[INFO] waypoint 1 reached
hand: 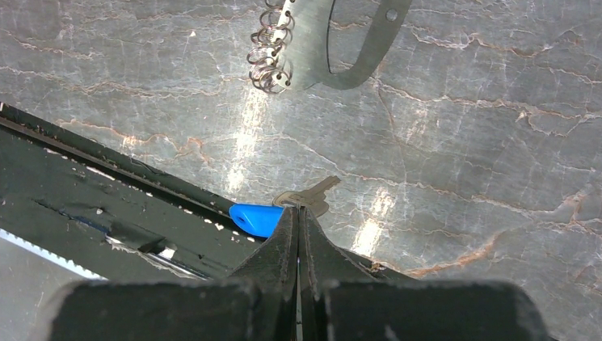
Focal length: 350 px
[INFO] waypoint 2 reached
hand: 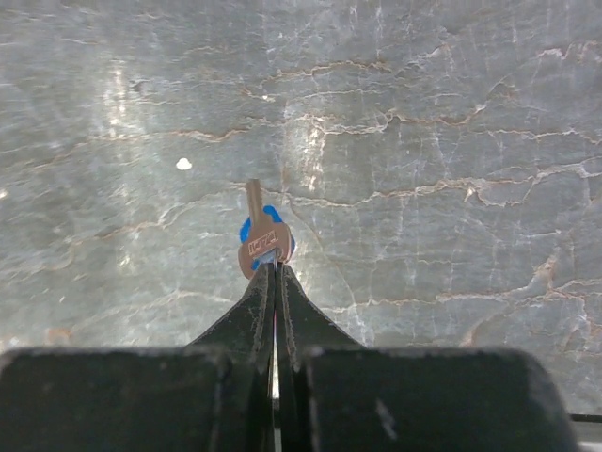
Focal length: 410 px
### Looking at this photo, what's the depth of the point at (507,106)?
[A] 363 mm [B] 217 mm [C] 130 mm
[B]

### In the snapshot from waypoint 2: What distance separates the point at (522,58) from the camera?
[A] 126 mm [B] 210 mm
[B]

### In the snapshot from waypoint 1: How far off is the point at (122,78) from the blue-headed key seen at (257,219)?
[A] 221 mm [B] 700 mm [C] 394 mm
[A]

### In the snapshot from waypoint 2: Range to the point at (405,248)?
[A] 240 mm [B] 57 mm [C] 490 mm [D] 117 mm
[A]

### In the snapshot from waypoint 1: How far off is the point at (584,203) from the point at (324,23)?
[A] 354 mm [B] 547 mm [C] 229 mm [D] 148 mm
[C]

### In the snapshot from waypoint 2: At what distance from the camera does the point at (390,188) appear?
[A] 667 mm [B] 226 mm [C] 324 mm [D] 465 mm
[B]

